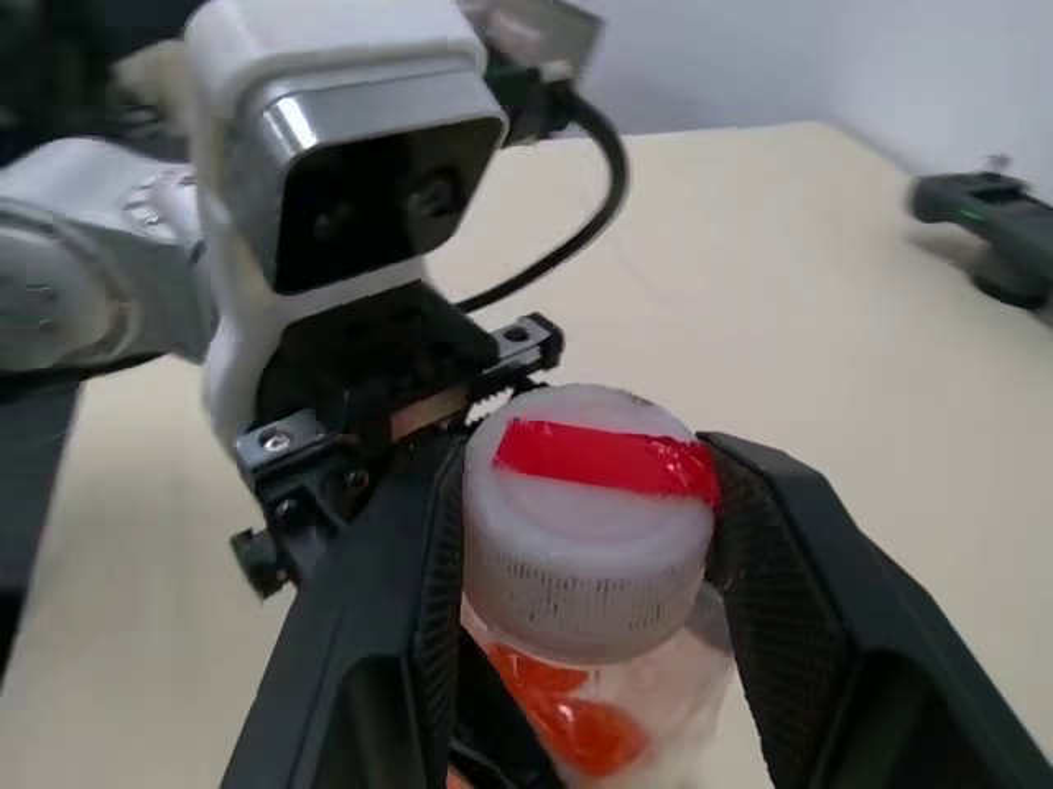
max dimension of the red label strip	0.030 m
measured depth of the bottle	0.086 m
